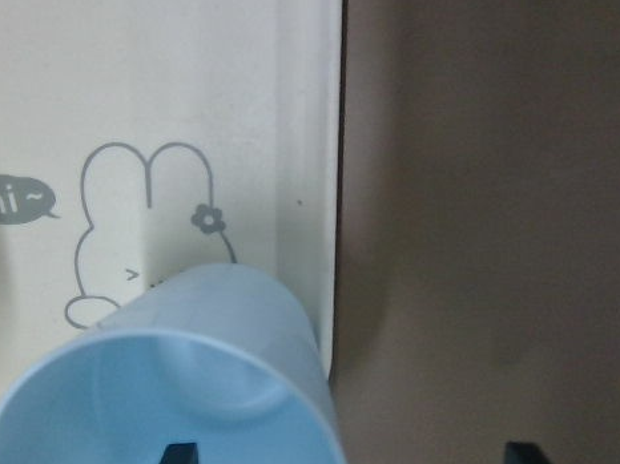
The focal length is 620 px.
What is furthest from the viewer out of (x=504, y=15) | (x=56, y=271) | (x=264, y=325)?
(x=56, y=271)

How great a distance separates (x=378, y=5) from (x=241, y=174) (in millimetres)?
64

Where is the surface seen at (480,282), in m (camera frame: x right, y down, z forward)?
(0.055, 0.016, 0.200)

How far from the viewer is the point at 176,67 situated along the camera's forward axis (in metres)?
0.186

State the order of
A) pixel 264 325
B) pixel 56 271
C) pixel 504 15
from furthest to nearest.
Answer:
pixel 56 271 → pixel 504 15 → pixel 264 325

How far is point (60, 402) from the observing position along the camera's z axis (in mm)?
151

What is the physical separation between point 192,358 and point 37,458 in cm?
6.9

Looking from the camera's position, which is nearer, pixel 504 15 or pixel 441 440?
pixel 504 15

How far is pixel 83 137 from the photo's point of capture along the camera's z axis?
0.192 meters

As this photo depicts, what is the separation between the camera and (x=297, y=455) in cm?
17.2

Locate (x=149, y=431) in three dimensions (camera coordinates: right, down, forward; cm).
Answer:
(-4.9, 6.1, 18.8)

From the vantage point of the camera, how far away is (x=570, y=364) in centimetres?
20.5

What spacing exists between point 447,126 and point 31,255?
0.457 feet

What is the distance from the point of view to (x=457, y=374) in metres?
0.208

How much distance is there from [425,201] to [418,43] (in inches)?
1.87

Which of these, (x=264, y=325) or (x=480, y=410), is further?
(x=480, y=410)

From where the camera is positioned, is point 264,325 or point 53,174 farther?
point 53,174

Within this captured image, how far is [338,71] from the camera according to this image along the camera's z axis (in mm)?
182

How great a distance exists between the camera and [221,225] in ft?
0.644

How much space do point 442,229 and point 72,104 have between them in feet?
0.397

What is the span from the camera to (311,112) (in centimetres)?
18.5

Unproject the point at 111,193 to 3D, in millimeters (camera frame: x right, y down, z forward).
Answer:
(-63, -12, 195)

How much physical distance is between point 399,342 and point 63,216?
0.385 feet
